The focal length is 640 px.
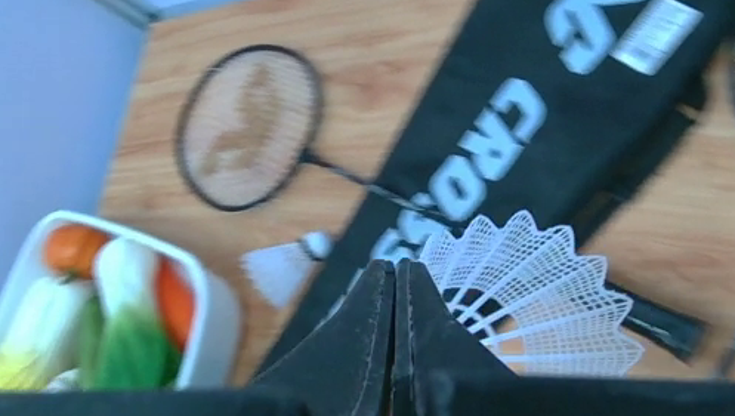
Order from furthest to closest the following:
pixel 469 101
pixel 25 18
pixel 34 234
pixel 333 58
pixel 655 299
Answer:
pixel 25 18
pixel 34 234
pixel 333 58
pixel 469 101
pixel 655 299

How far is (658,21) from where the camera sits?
0.486 meters

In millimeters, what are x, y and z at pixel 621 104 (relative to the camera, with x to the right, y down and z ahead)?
(200, -81, 488)

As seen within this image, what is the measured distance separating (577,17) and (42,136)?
0.706 meters

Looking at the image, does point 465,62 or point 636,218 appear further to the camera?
point 465,62

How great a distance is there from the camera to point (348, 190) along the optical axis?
0.632 m

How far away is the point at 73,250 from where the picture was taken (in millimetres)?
756

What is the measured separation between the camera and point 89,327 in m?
0.740

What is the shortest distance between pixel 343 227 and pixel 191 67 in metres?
0.375

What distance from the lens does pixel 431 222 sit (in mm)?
557

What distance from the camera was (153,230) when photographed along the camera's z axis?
0.793 meters

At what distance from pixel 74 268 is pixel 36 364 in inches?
4.46

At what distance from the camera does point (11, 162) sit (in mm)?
840

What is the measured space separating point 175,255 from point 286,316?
0.123m

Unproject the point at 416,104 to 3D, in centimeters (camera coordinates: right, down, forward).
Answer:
(4.8, -10.0, 61.4)

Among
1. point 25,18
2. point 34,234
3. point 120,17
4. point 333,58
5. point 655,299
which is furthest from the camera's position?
point 120,17

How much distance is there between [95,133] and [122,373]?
461 millimetres

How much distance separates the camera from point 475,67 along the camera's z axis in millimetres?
583

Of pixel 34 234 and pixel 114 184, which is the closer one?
pixel 34 234

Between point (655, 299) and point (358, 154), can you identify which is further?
point (358, 154)

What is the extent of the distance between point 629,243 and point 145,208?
23.22 inches

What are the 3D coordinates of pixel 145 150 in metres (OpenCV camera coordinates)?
(-0.293, -0.077, 0.853)

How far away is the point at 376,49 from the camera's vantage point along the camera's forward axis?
2.196ft
